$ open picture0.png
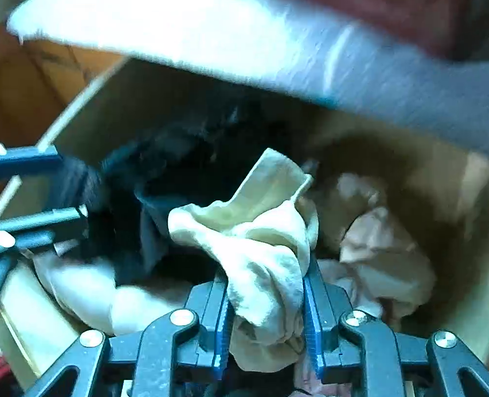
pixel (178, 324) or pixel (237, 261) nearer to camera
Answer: pixel (178, 324)
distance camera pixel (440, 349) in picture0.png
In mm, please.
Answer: 59 mm
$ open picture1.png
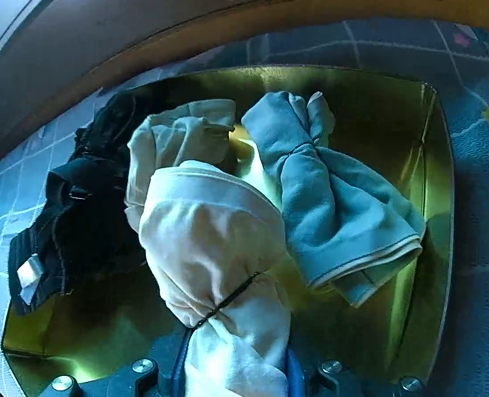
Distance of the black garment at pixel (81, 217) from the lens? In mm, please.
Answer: 169 mm
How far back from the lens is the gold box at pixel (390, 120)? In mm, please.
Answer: 177 mm
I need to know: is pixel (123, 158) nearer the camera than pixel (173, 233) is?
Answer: nope
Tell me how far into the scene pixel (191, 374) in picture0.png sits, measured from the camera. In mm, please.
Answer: 69 mm
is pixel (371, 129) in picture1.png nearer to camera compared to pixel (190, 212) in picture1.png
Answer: nope
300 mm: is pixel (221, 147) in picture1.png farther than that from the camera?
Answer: nope
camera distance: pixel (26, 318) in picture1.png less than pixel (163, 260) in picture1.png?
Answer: nope
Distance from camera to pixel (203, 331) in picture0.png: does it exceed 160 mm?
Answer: nope
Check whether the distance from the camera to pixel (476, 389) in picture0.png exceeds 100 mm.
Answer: nope
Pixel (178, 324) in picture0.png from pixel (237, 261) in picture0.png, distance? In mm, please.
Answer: 31 mm
